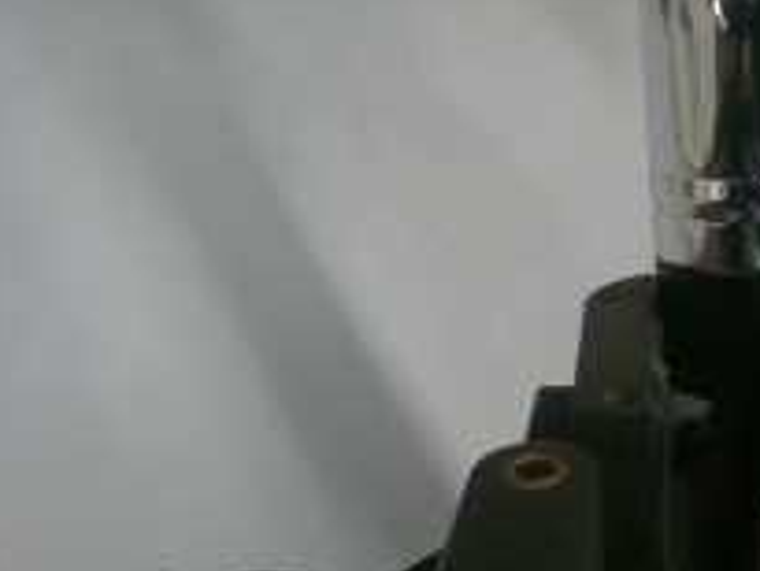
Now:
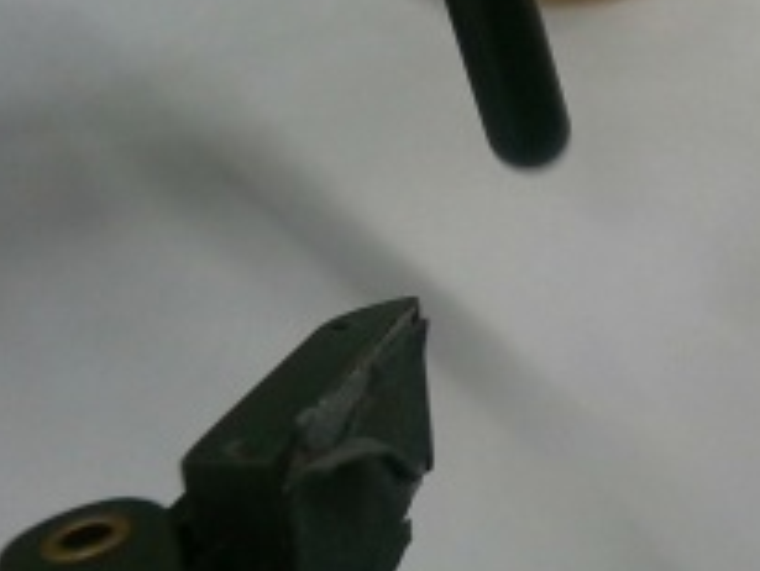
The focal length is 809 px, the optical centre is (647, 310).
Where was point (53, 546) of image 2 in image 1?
on the gripper
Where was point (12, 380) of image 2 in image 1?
out of view
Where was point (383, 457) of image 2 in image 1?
on the gripper
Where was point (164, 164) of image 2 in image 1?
out of view
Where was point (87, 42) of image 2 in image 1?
out of view
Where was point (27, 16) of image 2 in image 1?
out of view
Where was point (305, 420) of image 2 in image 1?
on the gripper
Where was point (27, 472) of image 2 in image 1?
out of view
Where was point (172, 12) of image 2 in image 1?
out of view
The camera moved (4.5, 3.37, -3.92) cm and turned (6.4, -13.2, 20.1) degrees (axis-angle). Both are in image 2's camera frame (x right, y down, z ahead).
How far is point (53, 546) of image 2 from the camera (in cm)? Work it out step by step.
Same point in image 1: it moves with the camera, so can't triangulate
Estimated depth ~ 6.2 cm
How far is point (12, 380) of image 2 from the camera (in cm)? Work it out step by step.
Same point in image 1: out of view, so can't triangulate
Estimated depth ~ 21.4 cm
